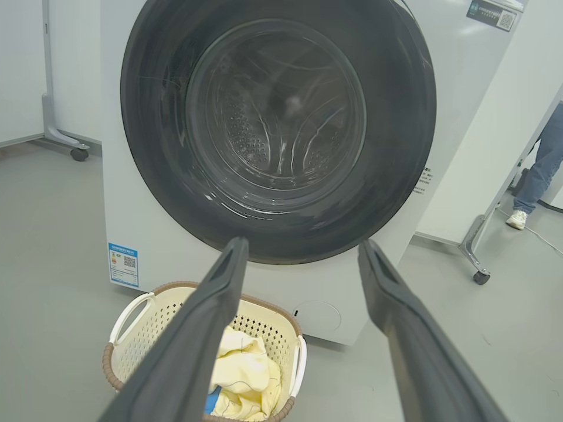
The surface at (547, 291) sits 49.5 inches from the camera.
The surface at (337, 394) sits 23.4 inches from the camera.
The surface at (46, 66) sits 47.2 inches from the camera.
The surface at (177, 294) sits 22.8 inches from the camera.
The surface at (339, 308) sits 24.9 inches from the camera.
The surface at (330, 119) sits 19.6 inches from the camera.
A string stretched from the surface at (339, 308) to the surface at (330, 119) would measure 16.0 inches.
